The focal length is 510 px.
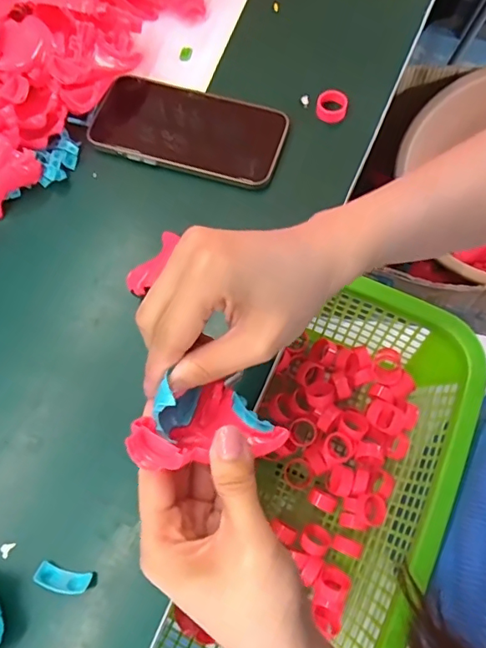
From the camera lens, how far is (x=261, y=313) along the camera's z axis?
0.241 metres

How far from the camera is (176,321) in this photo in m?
0.239

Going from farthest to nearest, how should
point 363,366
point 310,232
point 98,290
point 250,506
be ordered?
point 363,366, point 98,290, point 310,232, point 250,506

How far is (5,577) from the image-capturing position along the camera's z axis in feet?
1.058

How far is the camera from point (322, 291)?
10.05 inches

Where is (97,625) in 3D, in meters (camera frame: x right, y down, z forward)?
(-0.088, 0.182, 0.305)

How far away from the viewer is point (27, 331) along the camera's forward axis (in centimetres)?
37.8

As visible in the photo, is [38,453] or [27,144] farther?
[27,144]

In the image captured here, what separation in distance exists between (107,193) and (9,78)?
0.375 ft

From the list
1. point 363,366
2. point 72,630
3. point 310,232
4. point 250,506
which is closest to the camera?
point 250,506

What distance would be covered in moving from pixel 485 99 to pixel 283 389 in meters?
0.621

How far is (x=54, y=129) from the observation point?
0.424 m

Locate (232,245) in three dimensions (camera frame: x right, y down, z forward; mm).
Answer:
(-5, -36, 233)

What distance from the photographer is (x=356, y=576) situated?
420mm

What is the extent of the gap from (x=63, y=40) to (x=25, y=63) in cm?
4.2

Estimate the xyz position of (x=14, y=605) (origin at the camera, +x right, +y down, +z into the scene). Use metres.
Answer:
(-0.143, 0.176, 0.316)

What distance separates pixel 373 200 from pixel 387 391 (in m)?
0.219

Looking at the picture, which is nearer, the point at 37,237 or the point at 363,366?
the point at 37,237

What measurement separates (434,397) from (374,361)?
0.060 meters

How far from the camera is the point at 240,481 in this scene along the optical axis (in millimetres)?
234

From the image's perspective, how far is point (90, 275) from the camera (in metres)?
0.395

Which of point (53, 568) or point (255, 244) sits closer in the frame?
point (255, 244)
